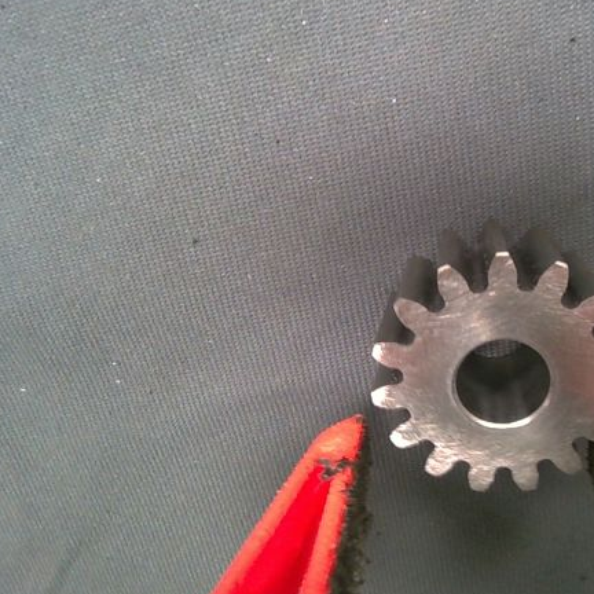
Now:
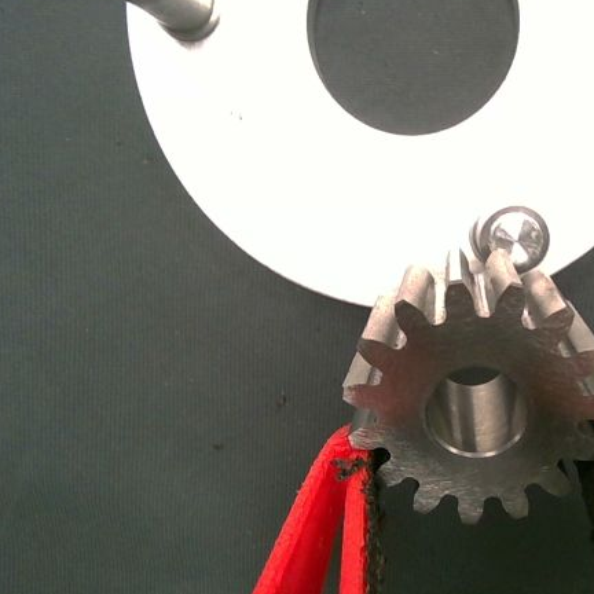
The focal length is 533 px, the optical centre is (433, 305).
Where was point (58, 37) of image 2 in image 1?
out of view
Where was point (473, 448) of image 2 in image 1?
moved
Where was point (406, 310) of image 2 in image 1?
moved
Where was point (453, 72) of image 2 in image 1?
out of view
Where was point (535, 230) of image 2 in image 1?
moved
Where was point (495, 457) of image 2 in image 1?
moved
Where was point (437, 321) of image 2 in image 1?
moved
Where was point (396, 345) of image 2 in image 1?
moved
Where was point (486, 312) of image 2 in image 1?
moved
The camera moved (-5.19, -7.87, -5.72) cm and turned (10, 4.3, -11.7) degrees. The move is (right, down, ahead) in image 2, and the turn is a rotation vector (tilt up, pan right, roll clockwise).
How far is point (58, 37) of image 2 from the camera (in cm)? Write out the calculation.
In image 1: out of view, so can't triangulate
Depth: about 13.5 cm
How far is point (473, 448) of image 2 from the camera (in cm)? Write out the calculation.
In image 1: it moved, so can't triangulate
Depth: about 8.3 cm
